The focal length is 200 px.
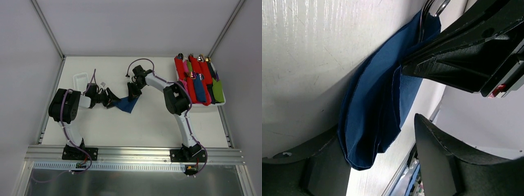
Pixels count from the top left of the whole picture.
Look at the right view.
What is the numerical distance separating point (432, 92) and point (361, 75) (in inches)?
15.11

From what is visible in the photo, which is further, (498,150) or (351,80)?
(498,150)

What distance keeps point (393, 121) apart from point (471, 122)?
30.74 inches

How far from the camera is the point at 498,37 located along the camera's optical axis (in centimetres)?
14.8

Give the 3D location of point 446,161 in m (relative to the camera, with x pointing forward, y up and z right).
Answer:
(0.071, -0.023, 0.019)

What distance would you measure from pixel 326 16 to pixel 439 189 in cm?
8.7

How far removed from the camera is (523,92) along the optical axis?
729mm

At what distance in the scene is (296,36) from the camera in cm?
7.5

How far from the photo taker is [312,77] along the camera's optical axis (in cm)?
9.1

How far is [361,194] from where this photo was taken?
0.835 feet

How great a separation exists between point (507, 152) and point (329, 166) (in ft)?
3.080

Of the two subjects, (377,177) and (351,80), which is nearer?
(351,80)

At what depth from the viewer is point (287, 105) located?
84 millimetres

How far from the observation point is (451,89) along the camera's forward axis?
83.8 cm

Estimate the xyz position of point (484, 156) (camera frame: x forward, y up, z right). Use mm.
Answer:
(73, -21, 33)

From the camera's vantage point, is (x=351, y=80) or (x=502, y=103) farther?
(x=502, y=103)

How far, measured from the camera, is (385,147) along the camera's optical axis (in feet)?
0.550
